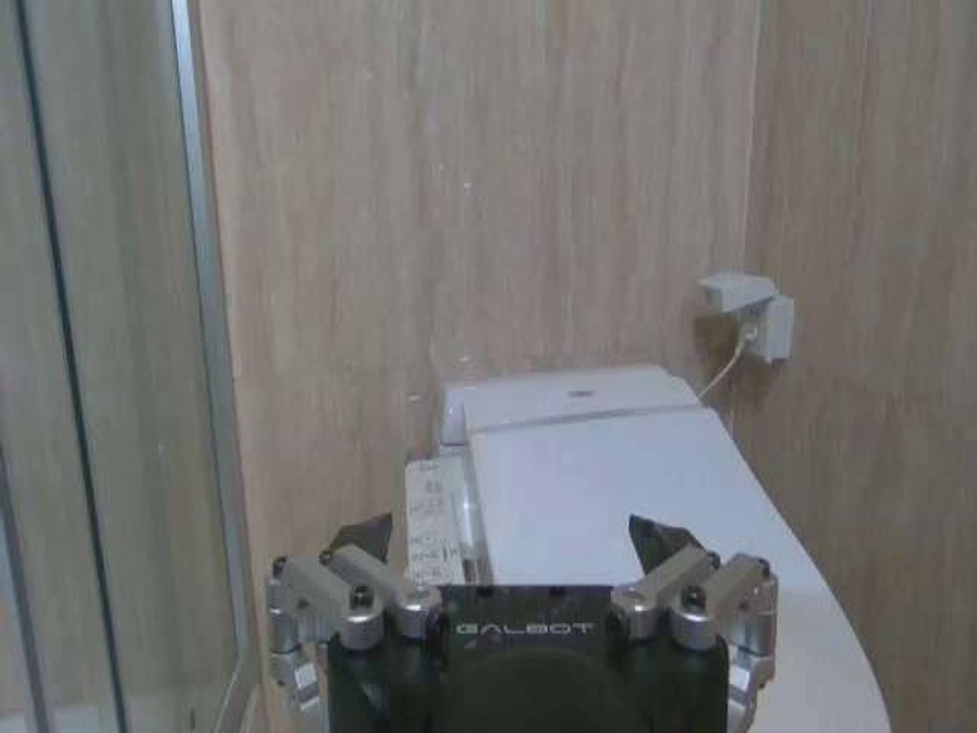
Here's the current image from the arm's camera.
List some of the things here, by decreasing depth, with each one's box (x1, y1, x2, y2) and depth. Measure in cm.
- white electrical outlet: [740, 295, 795, 363], 96.4 cm
- white smart toilet: [406, 366, 890, 733], 65.3 cm
- glass shower door: [0, 0, 253, 733], 59.7 cm

